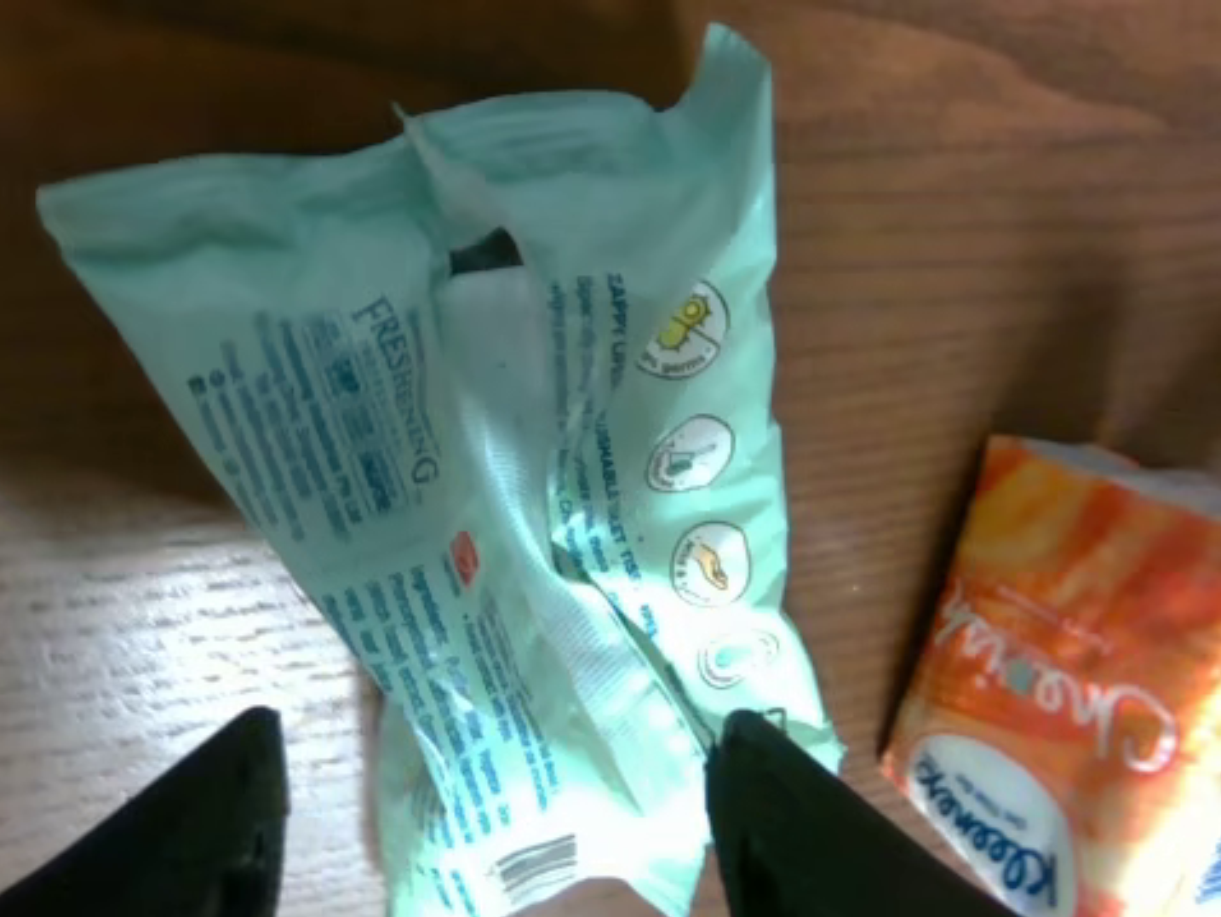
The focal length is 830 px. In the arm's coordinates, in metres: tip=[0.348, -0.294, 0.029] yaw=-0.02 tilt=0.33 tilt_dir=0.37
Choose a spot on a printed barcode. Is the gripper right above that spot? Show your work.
Printed barcode: at (532, 869)
Spot straight below the gripper: (463, 712)
Offset right in the picture ~ 0.010 m
Offset up in the picture ~ -0.027 m
Picture right, in the arm's axes = (cos(yaw), sin(yaw)) = (cos(-0.02), sin(-0.02)) = (1.000, -0.020)
Picture up, in the arm's axes = (-sin(yaw), cos(yaw)) = (0.020, 1.000)
Move = offset right * picture right + offset up * picture up = 0.010 * (1.000, -0.020) + (-0.027) * (0.020, 1.000) = (0.009, -0.027) m
New position = tip + move = (0.348, -0.294) + (0.009, -0.027) = (0.357, -0.321) m
Length of the move = sqrt(0.009**2 + (-0.027)**2) = 0.028 m
Lined up (within 0.02 m)? 0.028 >= 0.02, so no
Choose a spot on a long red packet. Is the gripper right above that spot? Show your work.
Long red packet: at (1094, 752)
Spot straight below the gripper: (463, 712)
Offset right in the picture ~ 0.094 m
Offset up in the picture ~ -0.017 m
Picture right, in the arm's axes = (cos(yaw), sin(yaw)) = (cos(-0.02), sin(-0.02)) = (1.000, -0.020)
Picture up, in the arm's axes = (-sin(yaw), cos(yaw)) = (0.020, 1.000)
Move = offset right * picture right + offset up * picture up = 0.094 * (1.000, -0.020) + (-0.017) * (0.020, 1.000) = (0.094, -0.019) m
New position = tip + move = (0.348, -0.294) + (0.094, -0.019) = (0.442, -0.313) m
Length of the move = sqrt(0.094**2 + (-0.019)**2) = 0.096 m
Lined up (within 0.02 m)? 0.096 >= 0.02, so no
